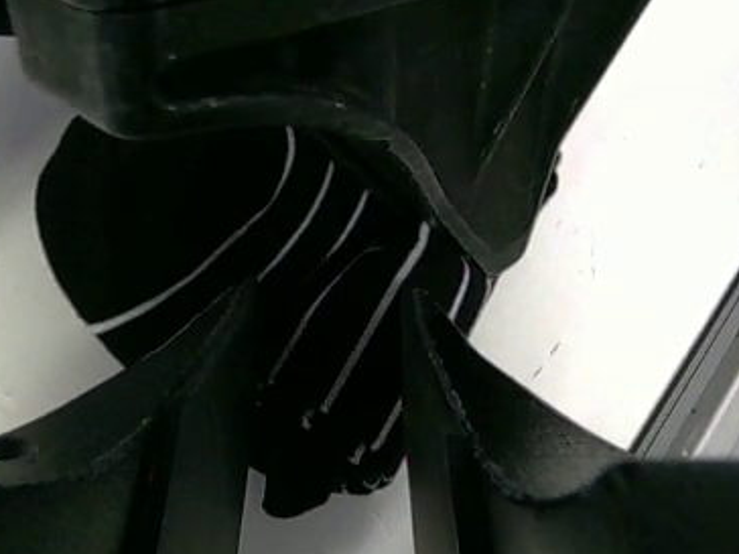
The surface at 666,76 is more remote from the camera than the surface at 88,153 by 7.2 centimeters.
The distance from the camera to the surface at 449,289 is 17.4 centimeters.
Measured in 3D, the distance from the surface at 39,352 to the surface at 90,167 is 3.7 centimeters.
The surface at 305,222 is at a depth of 16.9 centimeters.
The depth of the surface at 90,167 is 15.6 centimeters.
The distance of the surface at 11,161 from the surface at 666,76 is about 17.8 centimeters.
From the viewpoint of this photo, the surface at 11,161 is 15.3 centimeters away.
